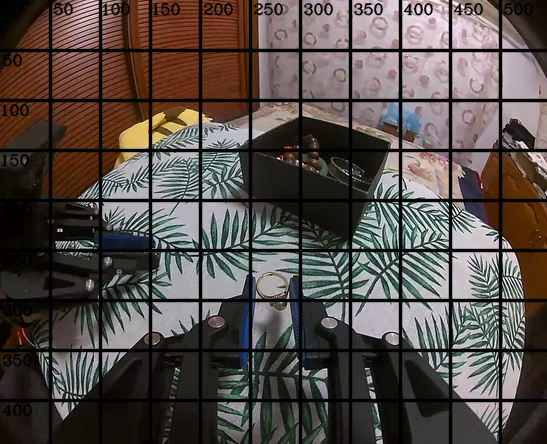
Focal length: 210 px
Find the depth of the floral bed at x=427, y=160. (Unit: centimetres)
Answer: 89.0
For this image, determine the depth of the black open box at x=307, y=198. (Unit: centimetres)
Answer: 18.1
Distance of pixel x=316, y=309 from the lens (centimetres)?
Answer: 8.9
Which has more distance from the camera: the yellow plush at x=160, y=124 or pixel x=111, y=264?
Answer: yellow plush at x=160, y=124
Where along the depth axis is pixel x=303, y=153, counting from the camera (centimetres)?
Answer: 24.2
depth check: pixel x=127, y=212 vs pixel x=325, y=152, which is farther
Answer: pixel x=325, y=152
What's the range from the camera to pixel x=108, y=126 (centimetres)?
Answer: 58.0
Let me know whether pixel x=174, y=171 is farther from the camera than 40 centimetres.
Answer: No
